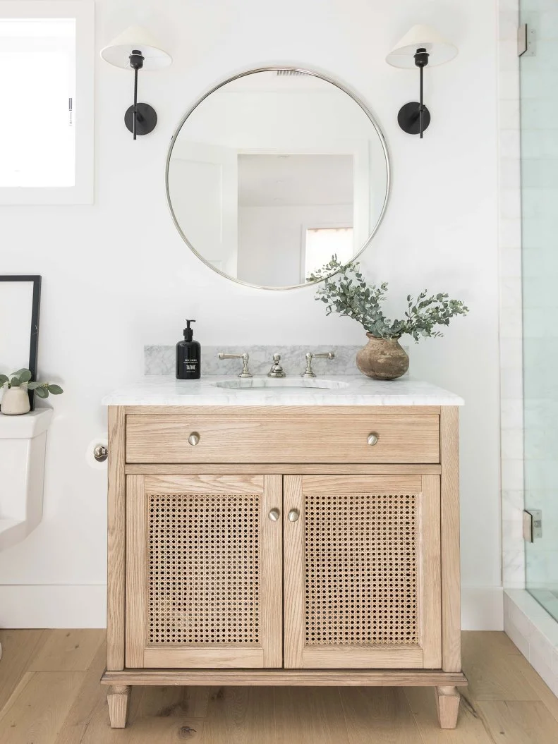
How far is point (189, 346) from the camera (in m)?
1.906
